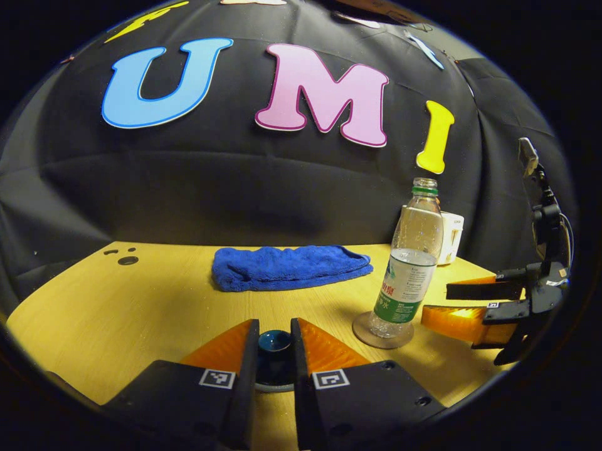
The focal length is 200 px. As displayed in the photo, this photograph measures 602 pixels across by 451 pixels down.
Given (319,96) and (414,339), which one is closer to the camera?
(414,339)

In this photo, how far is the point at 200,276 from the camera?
1.197 ft

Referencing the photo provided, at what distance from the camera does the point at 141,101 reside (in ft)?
0.834

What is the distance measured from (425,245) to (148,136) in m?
0.555

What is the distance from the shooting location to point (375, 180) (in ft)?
1.731

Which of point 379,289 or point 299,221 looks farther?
point 299,221

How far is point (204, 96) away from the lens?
31.9cm

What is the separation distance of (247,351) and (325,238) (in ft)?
1.646

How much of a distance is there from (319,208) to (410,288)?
364 mm

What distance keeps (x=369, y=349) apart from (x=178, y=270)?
1.320ft

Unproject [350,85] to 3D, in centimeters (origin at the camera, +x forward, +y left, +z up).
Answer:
(39.0, -14.7, 40.9)

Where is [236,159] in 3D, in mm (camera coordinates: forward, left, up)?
(413, 142, 171)

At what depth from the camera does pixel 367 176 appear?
0.516 metres

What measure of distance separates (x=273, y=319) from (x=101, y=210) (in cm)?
55.6

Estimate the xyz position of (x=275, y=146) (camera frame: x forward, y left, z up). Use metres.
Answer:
(0.425, 0.053, 0.207)

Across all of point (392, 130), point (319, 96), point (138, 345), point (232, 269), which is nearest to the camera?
point (138, 345)

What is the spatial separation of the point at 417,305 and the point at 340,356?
0.574 feet

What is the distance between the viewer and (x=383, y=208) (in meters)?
0.580

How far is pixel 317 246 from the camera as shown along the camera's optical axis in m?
0.588

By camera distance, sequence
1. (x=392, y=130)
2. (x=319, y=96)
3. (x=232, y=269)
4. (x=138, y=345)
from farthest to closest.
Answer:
(x=392, y=130), (x=319, y=96), (x=232, y=269), (x=138, y=345)

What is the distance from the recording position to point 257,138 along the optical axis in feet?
1.331

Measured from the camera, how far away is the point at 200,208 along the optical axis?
1.463ft

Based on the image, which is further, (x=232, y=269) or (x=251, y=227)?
(x=251, y=227)
